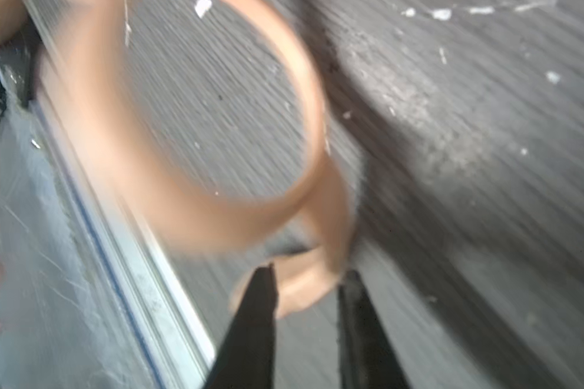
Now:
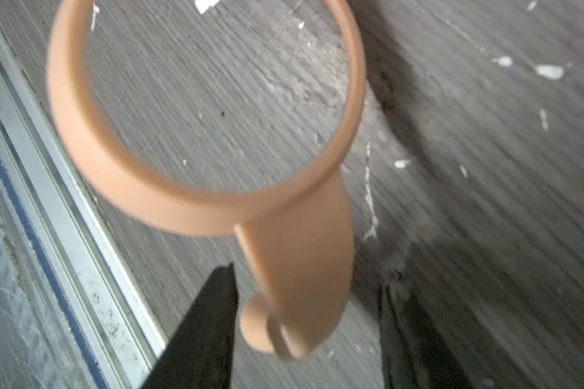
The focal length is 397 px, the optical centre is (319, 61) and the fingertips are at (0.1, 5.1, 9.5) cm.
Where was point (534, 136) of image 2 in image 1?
[437, 71]
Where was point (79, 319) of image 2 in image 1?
[128, 300]
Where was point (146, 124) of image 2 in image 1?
[168, 117]
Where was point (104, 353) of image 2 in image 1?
[148, 329]
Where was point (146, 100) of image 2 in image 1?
[166, 97]
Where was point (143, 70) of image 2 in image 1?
[163, 72]
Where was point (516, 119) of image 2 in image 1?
[423, 59]
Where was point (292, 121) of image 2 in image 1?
[269, 94]
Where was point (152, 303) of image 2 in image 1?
[183, 278]
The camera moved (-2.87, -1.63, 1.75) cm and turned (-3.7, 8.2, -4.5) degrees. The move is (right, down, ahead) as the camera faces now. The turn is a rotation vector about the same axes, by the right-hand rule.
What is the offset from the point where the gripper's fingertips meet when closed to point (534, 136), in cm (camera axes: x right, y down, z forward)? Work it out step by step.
Same point in image 1: (437, 71)
Lens distortion: small
Without the rotation = (437, 71) rotated by (3.7, -8.2, 4.5) degrees = (377, 52)
Shift in x = 377 - 534 = -157 px
Pixels from centre = 377 - 319 = 58 px
Depth = (focal length * move right - pixels from centre * move ahead) / shift = (397 * (-2.87) - 58 * 1.75) / (-157) = (-1139.39 - 101.5) / (-157) = -1240.89 / (-157) = 7.9 cm
Right of the camera = (x - centre x) * depth / focal length = (534 - 319) * 7.9 / 397 = 4.3 cm
Down from the camera = (y - centre y) * depth / focal length = (136 - 61) * 7.9 / 397 = 1.5 cm
From the fingertips = (right, down, depth) - fingertips = (4.3, 1.5, 7.9) - (0.1, 5.1, 9.5) = (4.2, -3.6, -1.6) cm
Between the fingers? no
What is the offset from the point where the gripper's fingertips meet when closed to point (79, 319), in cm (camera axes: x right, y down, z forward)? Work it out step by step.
Same point in image 1: (128, 300)
Lens distortion: small
Without the rotation = (128, 300) rotated by (3.7, -8.2, 4.5) degrees = (42, 267)
Shift in y = 267 - 319 = -52 px
Pixels from centre = 267 - 61 = 206 px
Depth = (focal length * move down - pixels from centre * move ahead) / shift = (397 * (-1.63) - 206 * 1.75) / (-52) = (-647.11 - 360.5) / (-52) = -1007.61 / (-52) = 19.4 cm
Right of the camera ~ -11.8 cm
Down from the camera ~ 11.8 cm
From the fingertips = (right, down, depth) - fingertips = (-11.8, 11.8, 19.4) - (0.1, 5.1, 9.5) = (-11.9, 6.7, 9.9) cm
Between the fingers? no
